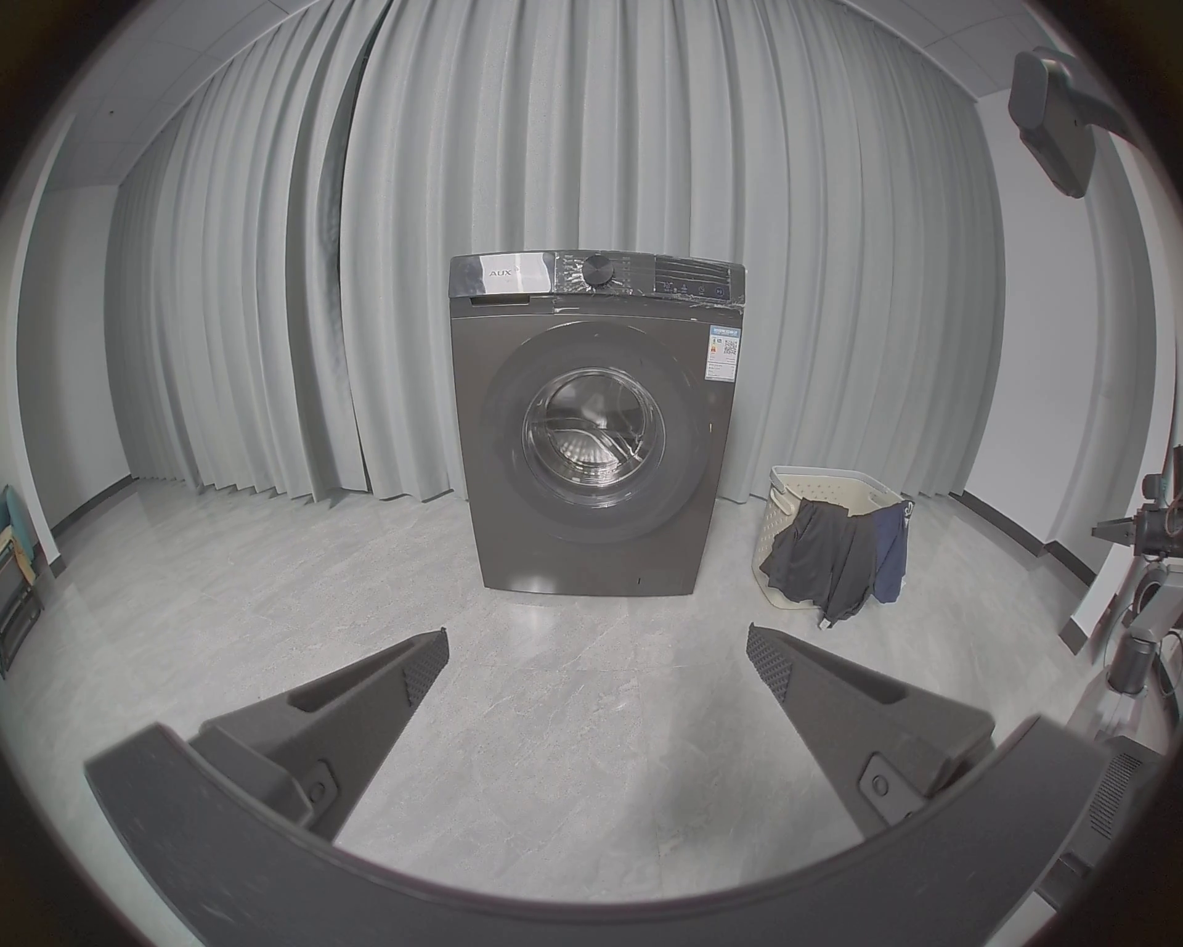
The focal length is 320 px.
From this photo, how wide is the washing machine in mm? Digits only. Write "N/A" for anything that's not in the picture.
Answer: 580
